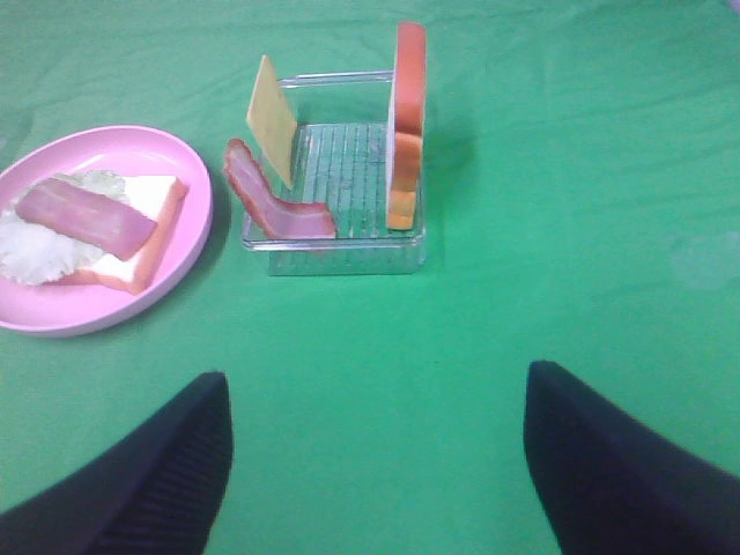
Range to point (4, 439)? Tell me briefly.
Point (4, 439) is at a depth of 15.5 in.
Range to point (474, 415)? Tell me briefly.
Point (474, 415) is at a depth of 14.6 in.
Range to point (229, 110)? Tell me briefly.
Point (229, 110) is at a depth of 22.1 in.
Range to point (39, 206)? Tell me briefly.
Point (39, 206) is at a depth of 18.7 in.
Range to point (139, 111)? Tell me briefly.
Point (139, 111) is at a depth of 22.5 in.
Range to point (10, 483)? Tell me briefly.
Point (10, 483) is at a depth of 14.8 in.
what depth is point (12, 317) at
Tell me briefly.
The distance from the camera to point (12, 317) is 16.9 in.
